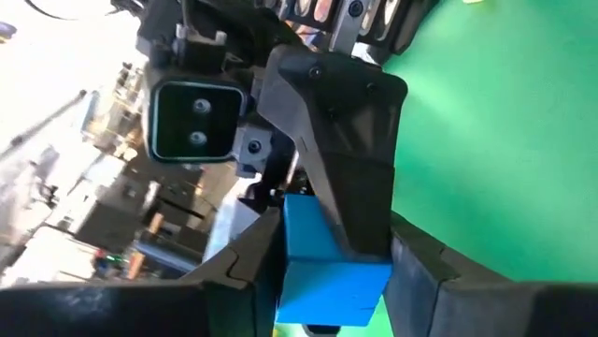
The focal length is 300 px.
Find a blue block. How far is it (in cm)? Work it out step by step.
Pixel: (333, 288)
Edge pixels: (288, 258), (391, 265)
Apparent size = sqrt((391 - 288)**2 + (265 - 258)**2) = 103 px
Physical size ~ 2.8 cm
Depth = focal length * physical size / apparent size = 300 * 2.8 / 103 = 8.2 cm
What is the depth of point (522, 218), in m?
0.226
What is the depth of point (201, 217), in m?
4.851
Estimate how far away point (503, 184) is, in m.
0.252
